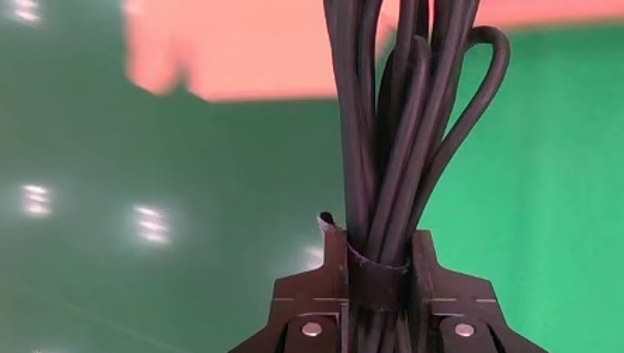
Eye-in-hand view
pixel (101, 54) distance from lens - 59.4 cm
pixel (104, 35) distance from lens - 58.7 cm
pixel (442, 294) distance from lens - 13.3 cm
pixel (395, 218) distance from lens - 15.0 cm
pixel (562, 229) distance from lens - 35.7 cm
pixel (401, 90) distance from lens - 14.9 cm
